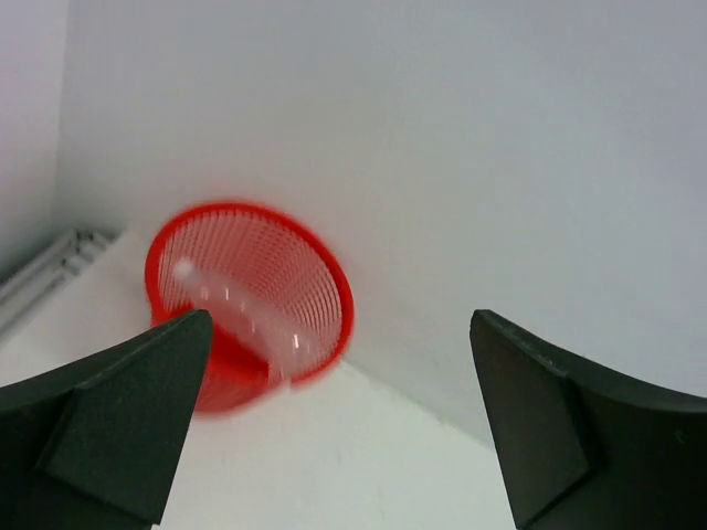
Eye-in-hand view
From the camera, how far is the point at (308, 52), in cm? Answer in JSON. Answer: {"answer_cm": 45.8}
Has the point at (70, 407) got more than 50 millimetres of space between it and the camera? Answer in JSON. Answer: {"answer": true}
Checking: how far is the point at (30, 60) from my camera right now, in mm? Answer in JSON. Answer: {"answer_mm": 474}
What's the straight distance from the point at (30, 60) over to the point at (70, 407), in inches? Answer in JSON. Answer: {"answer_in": 22.3}
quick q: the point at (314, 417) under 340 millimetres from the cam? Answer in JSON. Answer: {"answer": false}
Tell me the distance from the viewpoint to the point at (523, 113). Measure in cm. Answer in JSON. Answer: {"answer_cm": 44.7}
